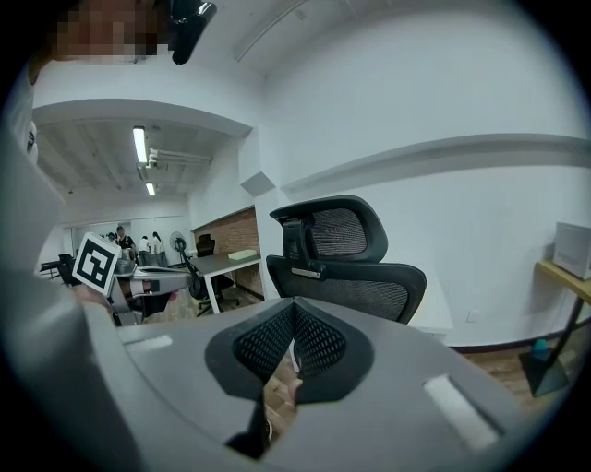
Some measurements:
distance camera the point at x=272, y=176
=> It's about 120.0 cm away.
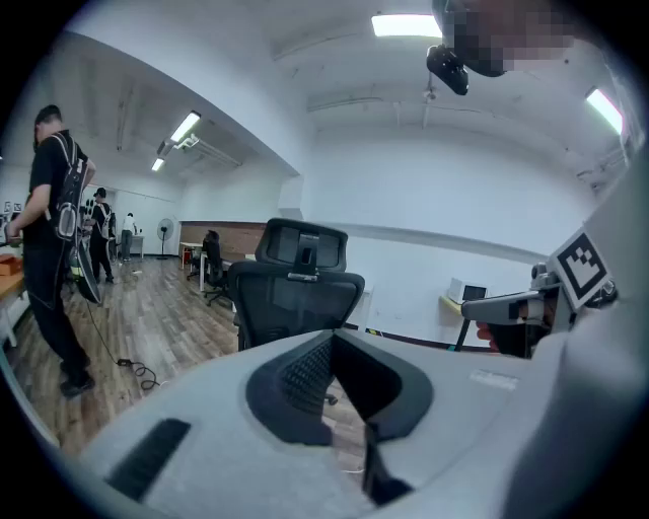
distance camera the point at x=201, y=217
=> It's about 354.1 cm away.
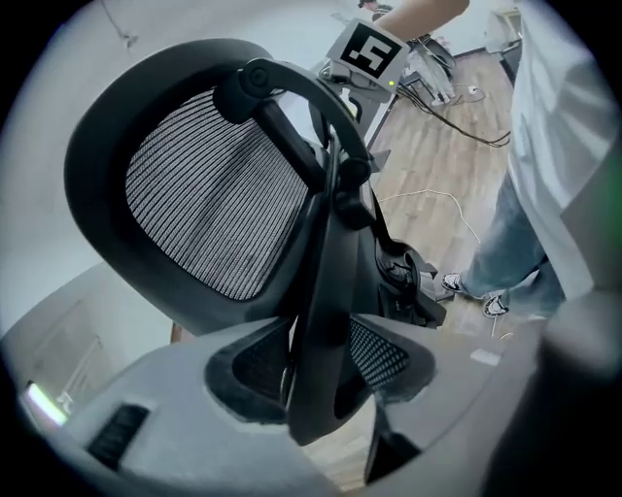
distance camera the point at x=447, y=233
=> It's about 83.0 cm away.
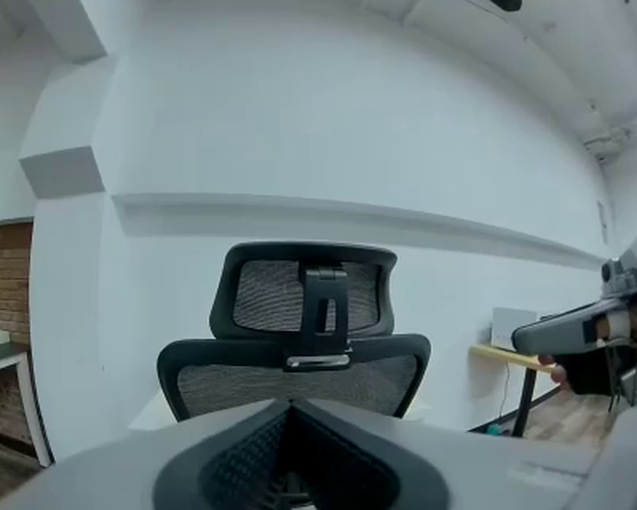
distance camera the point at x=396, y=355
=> It's about 40.4 cm away.
